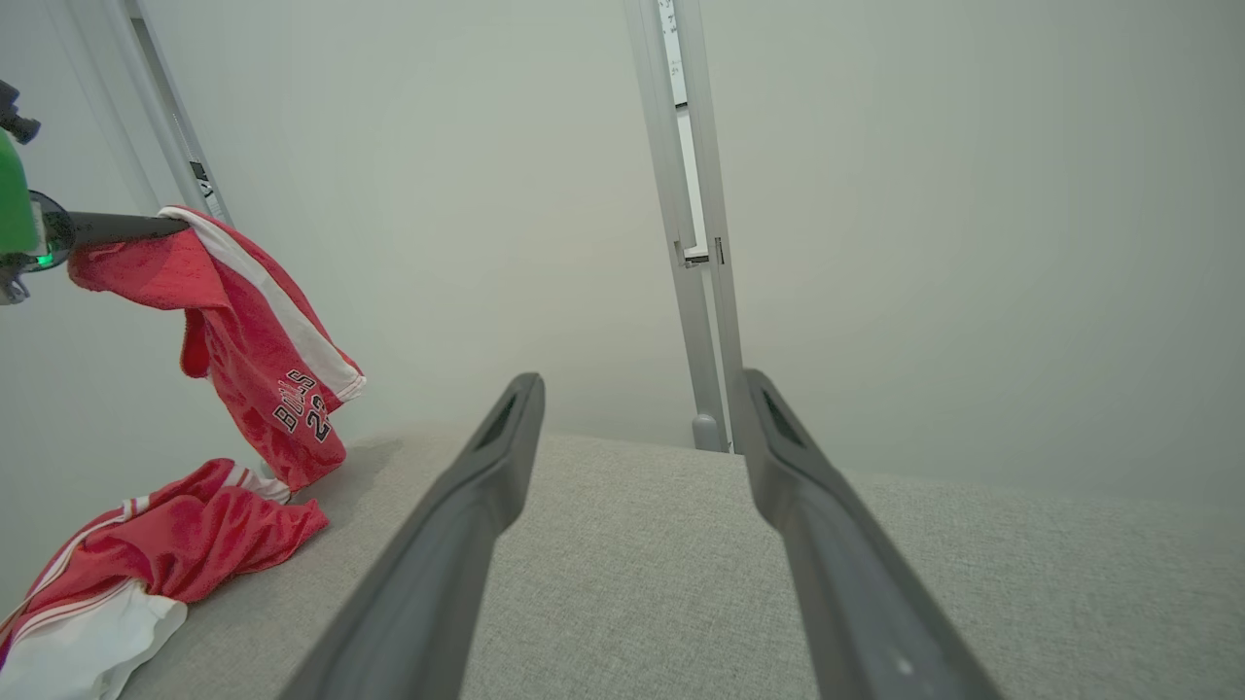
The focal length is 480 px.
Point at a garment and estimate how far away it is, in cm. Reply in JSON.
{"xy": [257, 346], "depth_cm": 41.2}
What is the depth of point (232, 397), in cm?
42.5
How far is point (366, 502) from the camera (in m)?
0.439
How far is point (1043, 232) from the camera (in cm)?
45.6
